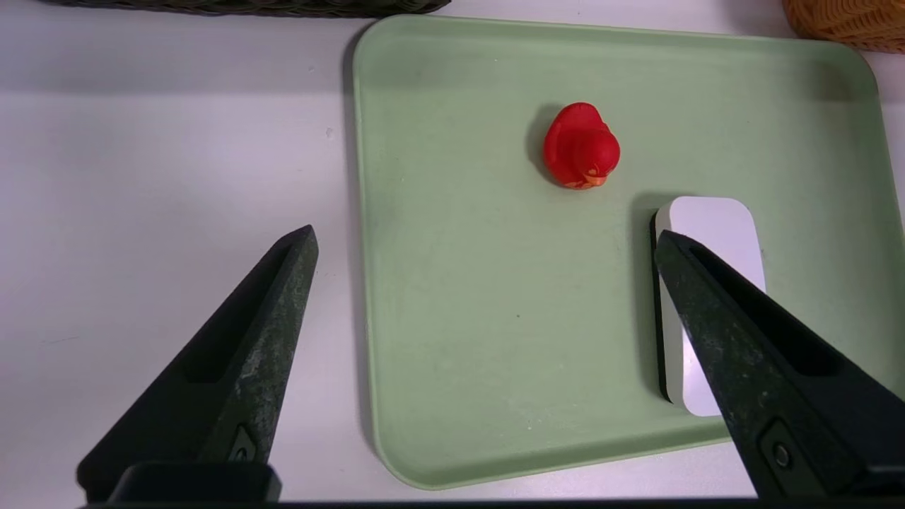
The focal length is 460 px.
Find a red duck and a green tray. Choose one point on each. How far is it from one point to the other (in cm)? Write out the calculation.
Red duck: pixel (582, 147), depth ≈ 25.4 cm
Green tray: pixel (459, 318), depth ≈ 26.2 cm
Difference in the image plane ≈ 11.8 cm
Depth difference = 26.2 - 25.4 = 0.8 cm
Total distance = sqrt(difference in the image plane^2 + depth difference^2) = sqrt(11.8^2 + 0.8^2) = 11.8 cm
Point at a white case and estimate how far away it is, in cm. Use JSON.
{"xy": [714, 233], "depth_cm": 27.2}
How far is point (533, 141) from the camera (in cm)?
28.6
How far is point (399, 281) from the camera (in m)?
0.26
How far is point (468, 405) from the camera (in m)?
0.26
